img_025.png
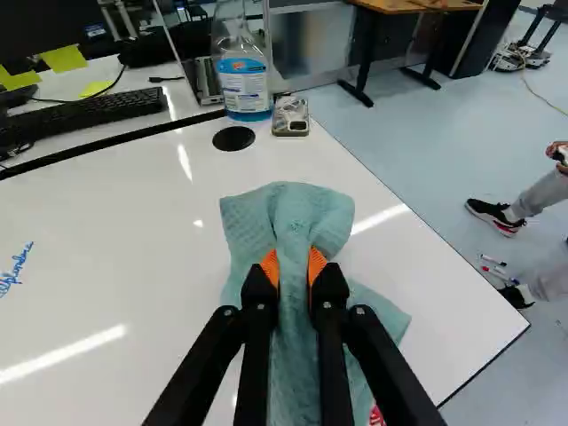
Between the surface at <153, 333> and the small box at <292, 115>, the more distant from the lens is the small box at <292, 115>.
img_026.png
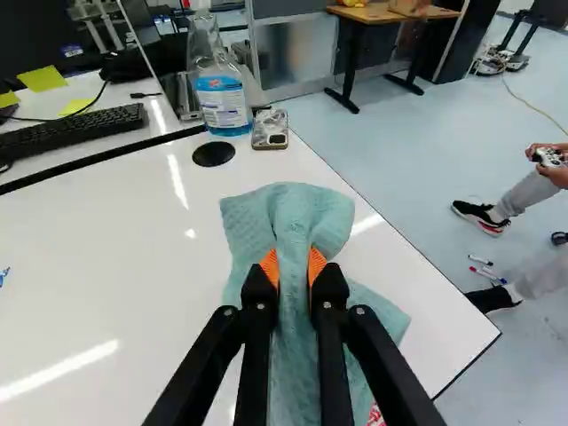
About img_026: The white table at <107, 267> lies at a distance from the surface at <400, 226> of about 138.8 cm.
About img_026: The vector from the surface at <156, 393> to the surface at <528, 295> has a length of 132.3 cm.
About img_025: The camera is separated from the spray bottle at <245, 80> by 41.6 cm.
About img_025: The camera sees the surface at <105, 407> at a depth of 19.0 cm.
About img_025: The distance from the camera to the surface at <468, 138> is 179.4 cm.
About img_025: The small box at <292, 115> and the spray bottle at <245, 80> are 11.9 cm apart.
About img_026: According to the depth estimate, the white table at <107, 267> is 29.3 cm from the camera.
